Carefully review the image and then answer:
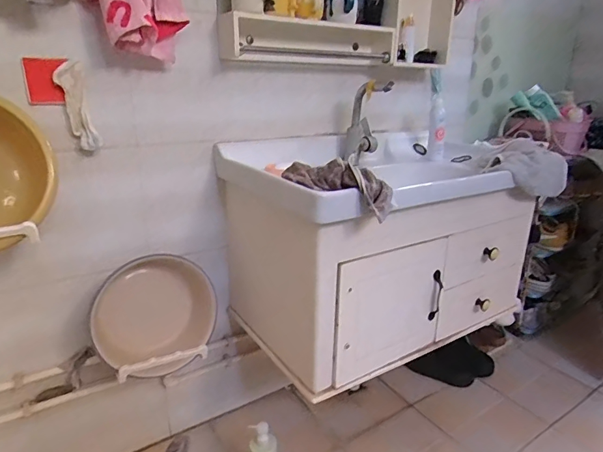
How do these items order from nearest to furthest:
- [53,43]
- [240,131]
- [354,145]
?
[53,43] < [240,131] < [354,145]

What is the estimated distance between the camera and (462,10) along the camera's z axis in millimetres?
1354

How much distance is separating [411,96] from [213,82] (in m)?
0.649

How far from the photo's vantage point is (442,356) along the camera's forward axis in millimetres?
1574

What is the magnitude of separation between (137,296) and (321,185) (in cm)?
58.8

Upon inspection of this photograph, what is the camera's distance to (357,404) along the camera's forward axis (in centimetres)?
139.8

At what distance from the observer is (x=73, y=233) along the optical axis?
0.979 m

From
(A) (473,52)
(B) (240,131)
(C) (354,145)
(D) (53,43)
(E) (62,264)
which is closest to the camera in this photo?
(D) (53,43)

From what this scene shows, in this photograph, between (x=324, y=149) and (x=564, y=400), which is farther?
(x=564, y=400)

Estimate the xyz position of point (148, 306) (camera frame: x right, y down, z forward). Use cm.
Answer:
(-39.5, 20.7, 107.5)

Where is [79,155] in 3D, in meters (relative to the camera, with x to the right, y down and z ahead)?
(-0.486, -0.154, 0.913)

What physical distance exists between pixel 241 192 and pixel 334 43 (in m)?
0.544

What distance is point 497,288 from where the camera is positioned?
1.165 m

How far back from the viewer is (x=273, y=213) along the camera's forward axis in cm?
91.8

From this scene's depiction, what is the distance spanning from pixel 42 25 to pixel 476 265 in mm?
1143

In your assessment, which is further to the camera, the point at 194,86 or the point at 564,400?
the point at 564,400

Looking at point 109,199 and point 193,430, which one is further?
point 193,430

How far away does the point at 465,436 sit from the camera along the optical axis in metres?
1.308

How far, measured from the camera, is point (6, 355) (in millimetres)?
975

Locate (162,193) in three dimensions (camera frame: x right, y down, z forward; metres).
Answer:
(-0.355, -0.084, 1.067)

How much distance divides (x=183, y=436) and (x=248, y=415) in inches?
7.82

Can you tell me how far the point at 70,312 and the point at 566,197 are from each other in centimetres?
183.4

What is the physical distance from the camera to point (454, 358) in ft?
5.162
